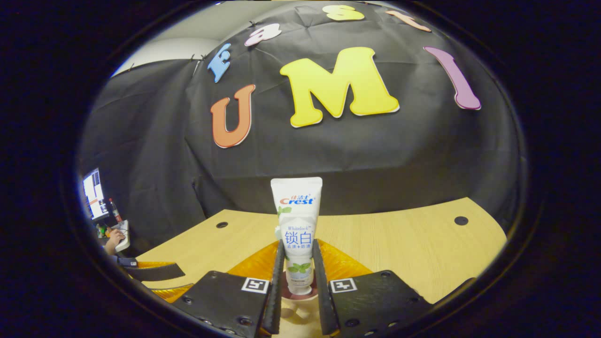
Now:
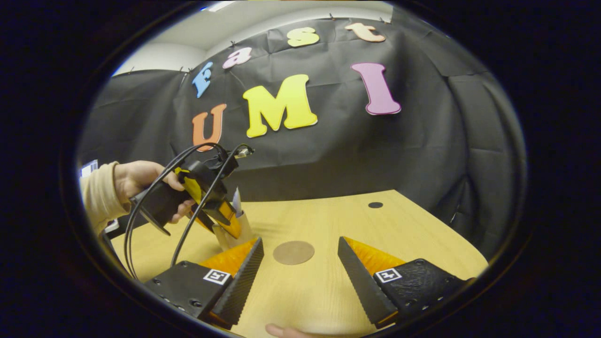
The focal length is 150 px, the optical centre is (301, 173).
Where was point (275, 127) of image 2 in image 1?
[336, 113]
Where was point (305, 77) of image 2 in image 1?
[368, 50]
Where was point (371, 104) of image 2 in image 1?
[458, 95]
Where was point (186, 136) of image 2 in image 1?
[204, 129]
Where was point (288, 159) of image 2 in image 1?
[359, 161]
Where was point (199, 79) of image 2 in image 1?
[216, 62]
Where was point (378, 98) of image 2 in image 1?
[462, 90]
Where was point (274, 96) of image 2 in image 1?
[329, 70]
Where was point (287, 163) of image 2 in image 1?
[358, 167]
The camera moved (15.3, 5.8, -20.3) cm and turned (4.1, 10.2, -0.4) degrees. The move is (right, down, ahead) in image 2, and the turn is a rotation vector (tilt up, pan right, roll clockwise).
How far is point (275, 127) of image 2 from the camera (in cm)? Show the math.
In image 1: (336, 113)
Lens distortion: too large to triangulate
Depth by eye ≈ 64.2 cm
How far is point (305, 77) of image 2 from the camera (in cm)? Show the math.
In image 1: (368, 50)
Lens distortion: too large to triangulate
Depth by eye ≈ 57.2 cm
